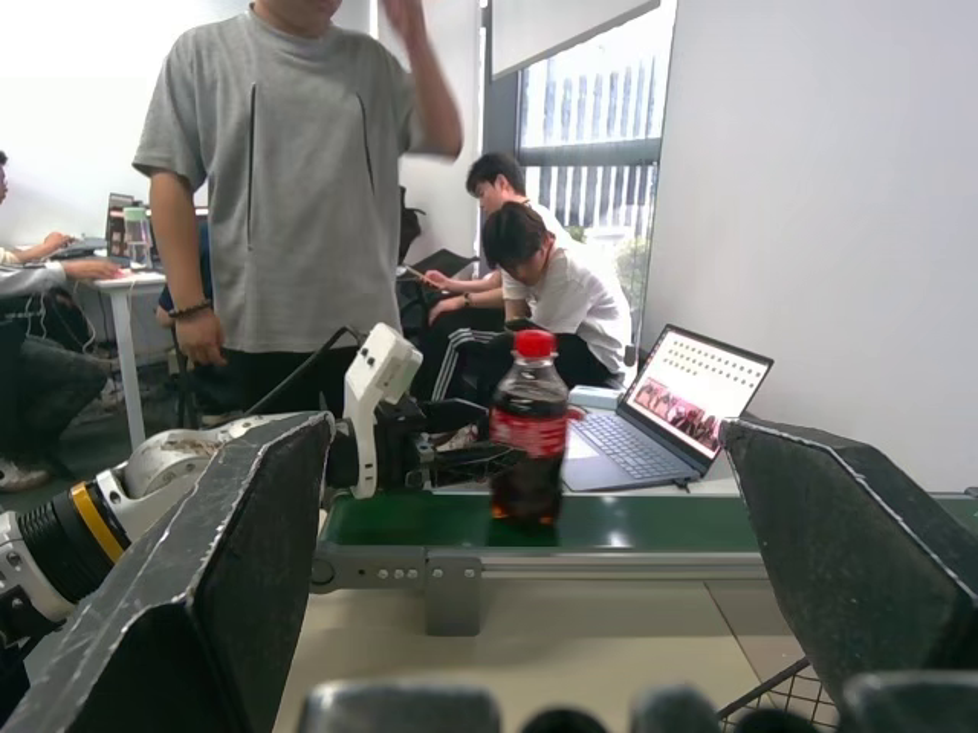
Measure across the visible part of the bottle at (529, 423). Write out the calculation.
Actual size ~ 14.7 cm
Endpoints: (529, 330), (529, 523)
Size in the image = 523 - 330 = 193 px
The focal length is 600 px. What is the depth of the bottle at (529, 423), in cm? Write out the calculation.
Depth = focal length * actual size / size in the image = 600 * 14.7 / 193 = 45.7 cm
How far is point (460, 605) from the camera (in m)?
0.427
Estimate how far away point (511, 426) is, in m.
0.445
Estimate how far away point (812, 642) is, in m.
0.079
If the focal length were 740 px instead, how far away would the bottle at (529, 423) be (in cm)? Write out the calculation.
Depth = focal length * actual size / size in the image = 740 * 14.7 / 193 = 56.4 cm
